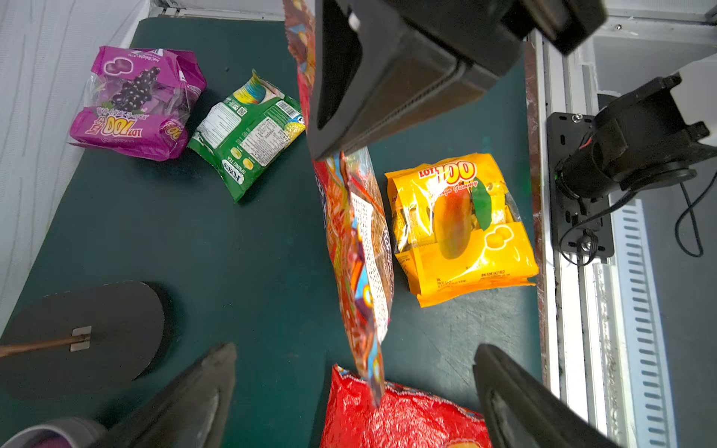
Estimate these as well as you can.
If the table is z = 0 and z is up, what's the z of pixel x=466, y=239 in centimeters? Its height is 6.7 cm.
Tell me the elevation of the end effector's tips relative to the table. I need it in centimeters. I'd estimate 24.1 cm.
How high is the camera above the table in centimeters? The camera is at 34.6 cm.
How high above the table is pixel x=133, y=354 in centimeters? Its height is 1.7 cm.
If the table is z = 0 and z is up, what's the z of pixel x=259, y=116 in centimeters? It's 2.8 cm up.
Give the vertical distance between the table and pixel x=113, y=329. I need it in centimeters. It's 1.7 cm up.
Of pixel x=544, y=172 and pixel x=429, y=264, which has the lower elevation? Pixel x=544, y=172 is lower.
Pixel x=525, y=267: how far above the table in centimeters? It's 6.8 cm up.
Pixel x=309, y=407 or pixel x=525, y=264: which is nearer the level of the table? It's pixel x=309, y=407.
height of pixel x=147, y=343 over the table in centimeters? Its height is 1.7 cm.
